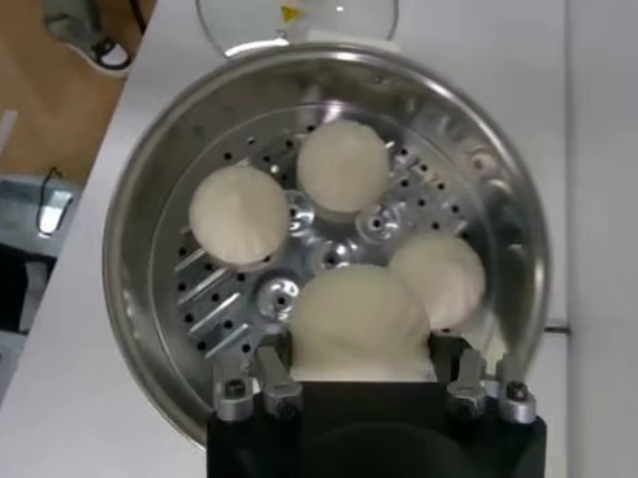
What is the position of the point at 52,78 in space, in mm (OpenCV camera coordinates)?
(-857, -517, 1432)

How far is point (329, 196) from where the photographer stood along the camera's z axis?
1.119 ft

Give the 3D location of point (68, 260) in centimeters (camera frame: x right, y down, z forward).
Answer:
(-27.9, 2.4, 49.3)

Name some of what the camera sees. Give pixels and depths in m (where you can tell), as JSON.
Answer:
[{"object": "steamer", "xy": [140, 233], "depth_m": 0.310}, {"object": "held baozi", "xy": [356, 327]}]

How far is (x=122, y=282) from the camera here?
0.902 feet

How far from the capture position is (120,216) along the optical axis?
0.920 feet

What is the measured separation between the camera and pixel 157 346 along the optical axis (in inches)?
11.84

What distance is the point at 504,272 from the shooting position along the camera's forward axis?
0.327 meters

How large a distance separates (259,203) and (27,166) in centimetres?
133.7

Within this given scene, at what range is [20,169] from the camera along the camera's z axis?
1337 millimetres

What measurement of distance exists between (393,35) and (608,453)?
1.874ft

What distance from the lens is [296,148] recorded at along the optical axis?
1.218ft

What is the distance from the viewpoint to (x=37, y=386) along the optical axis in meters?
0.450

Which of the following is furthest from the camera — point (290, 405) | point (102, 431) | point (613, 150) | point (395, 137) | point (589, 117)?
point (589, 117)

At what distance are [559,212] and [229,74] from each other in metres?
0.446

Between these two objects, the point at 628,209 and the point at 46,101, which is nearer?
the point at 628,209

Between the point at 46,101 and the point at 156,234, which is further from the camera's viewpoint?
the point at 46,101

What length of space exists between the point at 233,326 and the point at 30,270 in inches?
32.82
